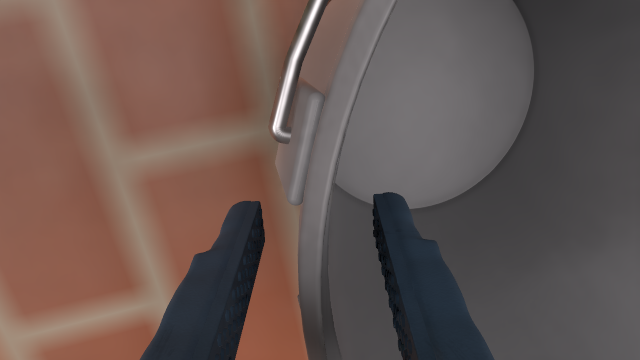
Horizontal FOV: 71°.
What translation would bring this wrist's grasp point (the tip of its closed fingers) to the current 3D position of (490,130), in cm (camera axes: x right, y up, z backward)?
(14.9, 5.7, -22.3)

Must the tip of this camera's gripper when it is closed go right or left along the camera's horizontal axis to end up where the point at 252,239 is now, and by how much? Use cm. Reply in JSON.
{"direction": "left", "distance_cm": 2.1}

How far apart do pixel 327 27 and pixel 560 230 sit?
23.0 cm

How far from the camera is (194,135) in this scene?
0.347 meters

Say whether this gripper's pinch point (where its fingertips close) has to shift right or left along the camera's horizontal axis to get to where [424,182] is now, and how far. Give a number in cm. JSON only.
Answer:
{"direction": "right", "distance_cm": 9.3}

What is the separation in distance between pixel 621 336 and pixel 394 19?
256 mm

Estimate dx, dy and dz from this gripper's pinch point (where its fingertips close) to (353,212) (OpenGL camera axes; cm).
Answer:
(2.7, -1.1, -18.2)

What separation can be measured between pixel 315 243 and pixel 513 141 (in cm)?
35.0

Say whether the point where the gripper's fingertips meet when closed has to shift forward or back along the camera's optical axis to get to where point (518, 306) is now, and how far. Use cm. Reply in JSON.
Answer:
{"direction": "forward", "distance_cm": 12.0}

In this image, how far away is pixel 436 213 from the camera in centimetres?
39.2

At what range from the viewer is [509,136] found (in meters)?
0.396

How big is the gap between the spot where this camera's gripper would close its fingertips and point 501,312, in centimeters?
17.9

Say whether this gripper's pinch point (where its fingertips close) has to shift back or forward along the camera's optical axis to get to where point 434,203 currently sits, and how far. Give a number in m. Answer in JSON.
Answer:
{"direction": "forward", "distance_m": 0.237}

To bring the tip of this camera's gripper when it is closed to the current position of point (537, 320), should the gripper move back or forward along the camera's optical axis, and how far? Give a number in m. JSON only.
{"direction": "forward", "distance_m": 0.108}

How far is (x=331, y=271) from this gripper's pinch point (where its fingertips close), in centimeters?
3.4

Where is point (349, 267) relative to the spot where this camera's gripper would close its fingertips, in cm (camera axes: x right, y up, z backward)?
(1.7, -3.4, -7.7)

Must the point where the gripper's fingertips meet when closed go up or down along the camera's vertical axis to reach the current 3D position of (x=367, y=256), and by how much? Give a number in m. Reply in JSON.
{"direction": "down", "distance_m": 0.036}

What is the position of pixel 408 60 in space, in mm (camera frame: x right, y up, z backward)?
(70, 95, -356)

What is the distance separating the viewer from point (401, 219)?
0.142m

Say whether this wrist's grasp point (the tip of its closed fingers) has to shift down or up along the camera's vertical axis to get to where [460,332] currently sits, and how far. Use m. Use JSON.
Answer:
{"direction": "down", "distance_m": 0.017}
